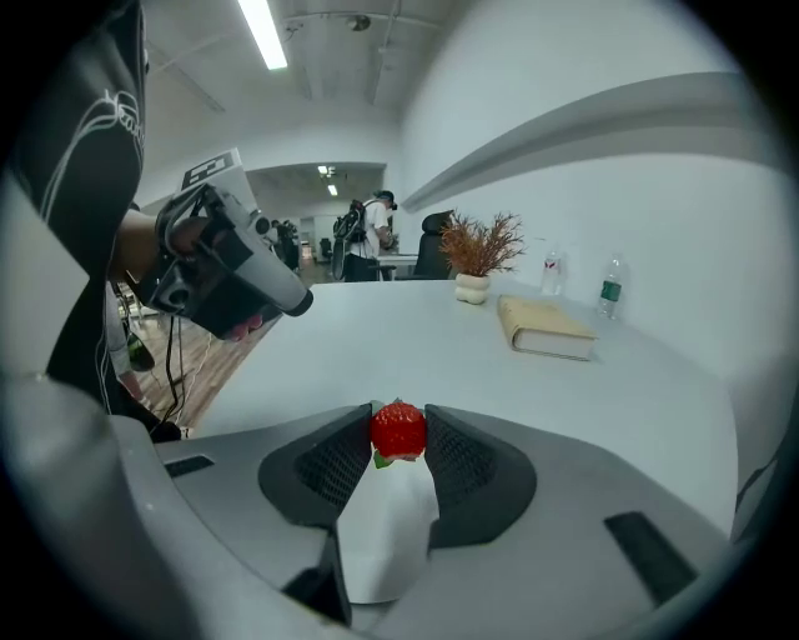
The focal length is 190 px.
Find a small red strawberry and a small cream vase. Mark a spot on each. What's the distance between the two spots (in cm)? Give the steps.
Small red strawberry: pixel (397, 431), depth: about 9.5 cm
Small cream vase: pixel (472, 290), depth: about 52.0 cm
Difference across the image: about 25.1 cm
Depth difference = 52.0 - 9.5 = 42.5 cm
Distance = sqrt(difference across the image^2 + depth difference^2) = sqrt(25.1^2 + 42.5^2) = 49.4 cm
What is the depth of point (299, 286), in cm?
11.4
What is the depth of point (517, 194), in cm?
79.5
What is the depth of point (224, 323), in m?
0.12
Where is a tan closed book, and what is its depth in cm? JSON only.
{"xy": [546, 329], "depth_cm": 27.2}
